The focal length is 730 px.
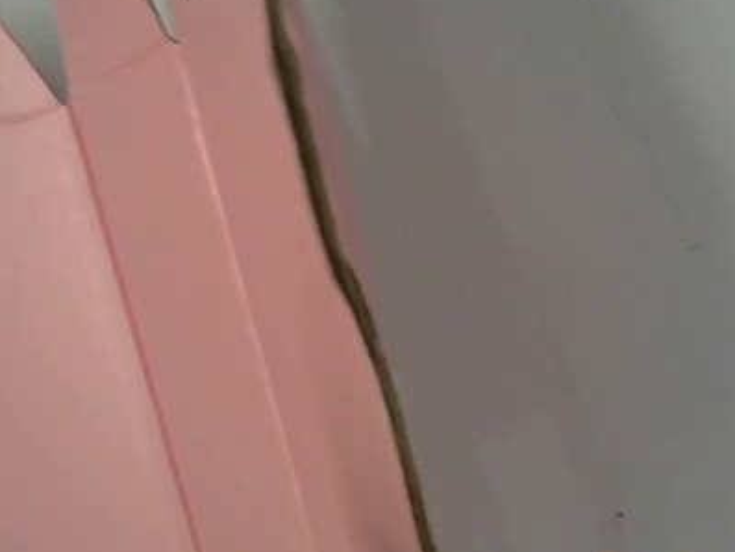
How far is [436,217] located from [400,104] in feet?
0.125

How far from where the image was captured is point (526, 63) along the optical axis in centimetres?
23.9

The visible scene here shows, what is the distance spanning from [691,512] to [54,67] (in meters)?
0.247

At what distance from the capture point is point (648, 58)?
0.242 m

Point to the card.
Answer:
(350, 313)

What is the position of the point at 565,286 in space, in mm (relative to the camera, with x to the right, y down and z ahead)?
(66, 3, 234)

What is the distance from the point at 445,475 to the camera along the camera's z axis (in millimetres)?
226

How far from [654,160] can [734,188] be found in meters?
0.031

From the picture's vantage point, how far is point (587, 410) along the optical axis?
0.757 feet

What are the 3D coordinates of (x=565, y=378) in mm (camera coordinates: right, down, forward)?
(65, 34, 231)

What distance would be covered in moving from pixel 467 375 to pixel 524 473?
0.122 ft

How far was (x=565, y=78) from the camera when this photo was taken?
9.44 inches

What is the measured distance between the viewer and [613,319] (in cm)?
23.4

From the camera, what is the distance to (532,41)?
0.788 ft

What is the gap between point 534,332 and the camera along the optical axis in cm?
23.2
